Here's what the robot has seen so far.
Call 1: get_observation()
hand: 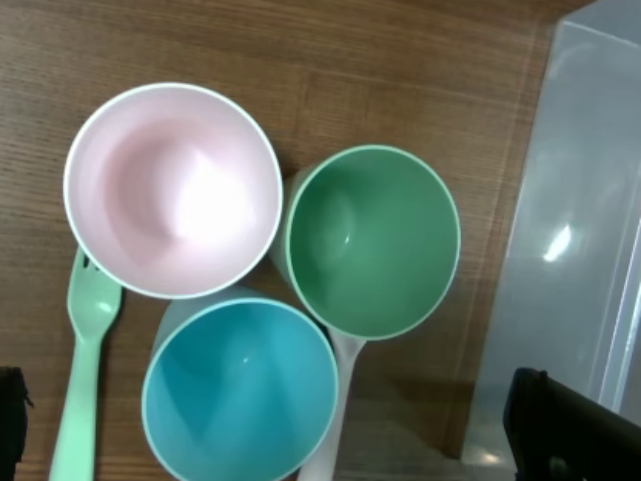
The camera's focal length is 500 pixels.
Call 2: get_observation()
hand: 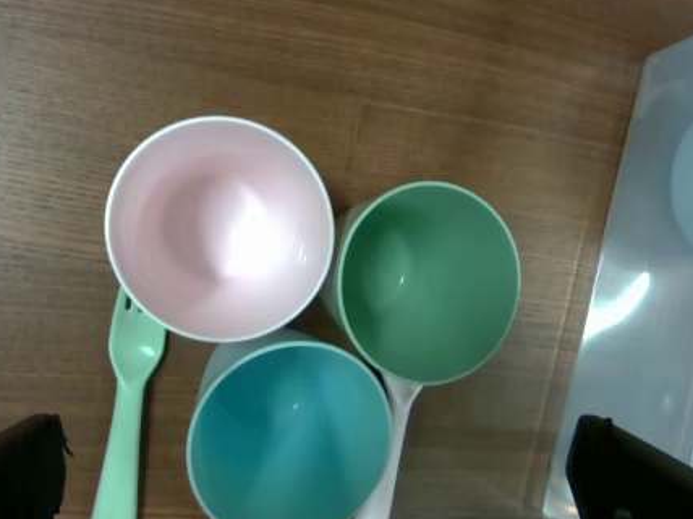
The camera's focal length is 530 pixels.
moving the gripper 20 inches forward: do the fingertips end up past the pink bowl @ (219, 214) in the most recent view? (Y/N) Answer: Y
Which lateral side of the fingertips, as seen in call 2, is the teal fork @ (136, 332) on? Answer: Left
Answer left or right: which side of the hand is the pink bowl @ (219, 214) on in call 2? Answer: Left
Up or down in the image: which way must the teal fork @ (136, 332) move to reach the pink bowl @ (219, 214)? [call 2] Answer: Up
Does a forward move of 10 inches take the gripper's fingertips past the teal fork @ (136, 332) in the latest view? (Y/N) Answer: Y
